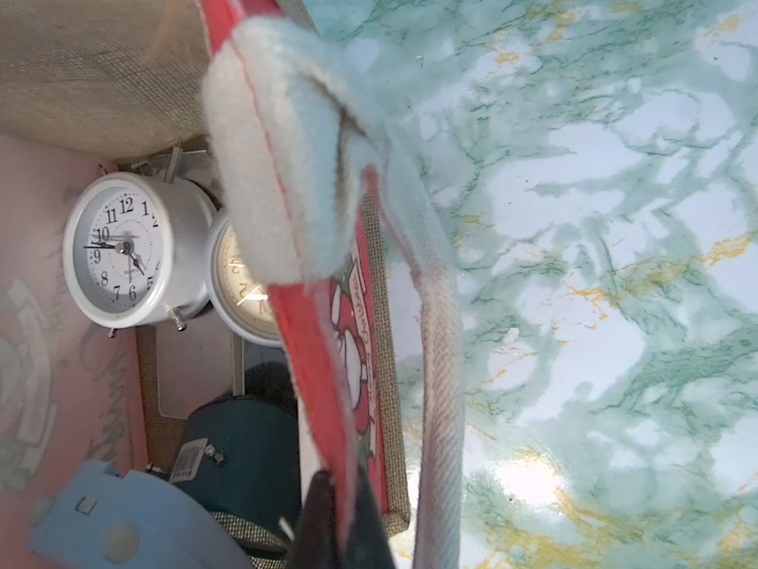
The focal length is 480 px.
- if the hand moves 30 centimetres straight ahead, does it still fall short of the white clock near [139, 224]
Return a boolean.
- False
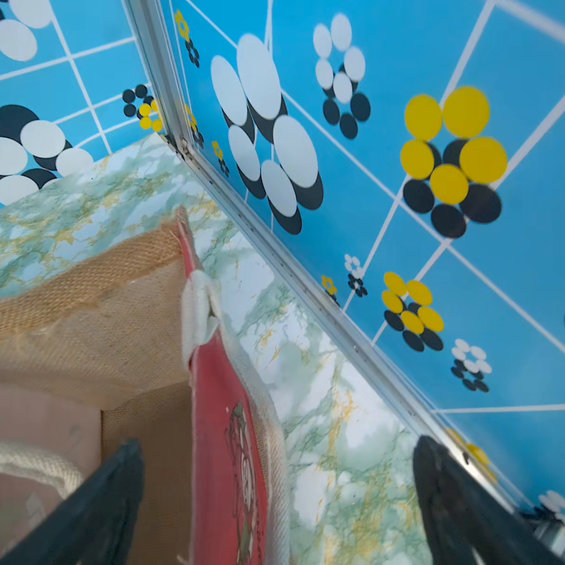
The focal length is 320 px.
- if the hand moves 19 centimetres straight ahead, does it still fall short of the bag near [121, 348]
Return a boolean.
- False
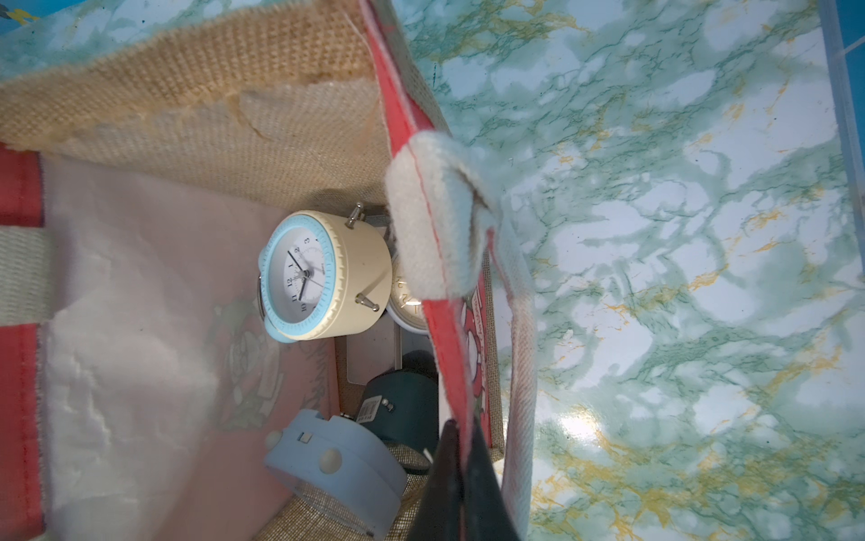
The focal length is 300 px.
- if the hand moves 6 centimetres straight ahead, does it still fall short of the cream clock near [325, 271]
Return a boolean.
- True
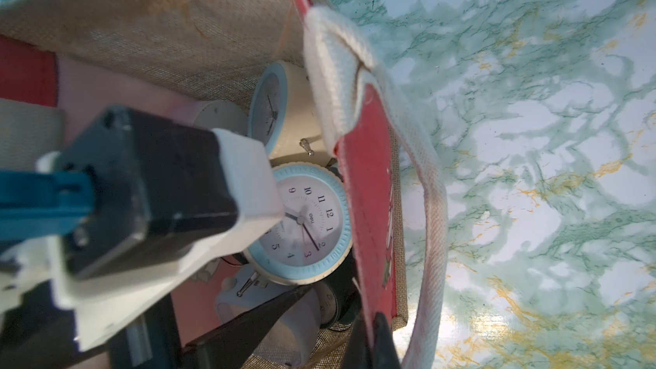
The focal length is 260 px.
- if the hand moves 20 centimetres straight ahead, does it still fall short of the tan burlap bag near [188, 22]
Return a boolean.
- False
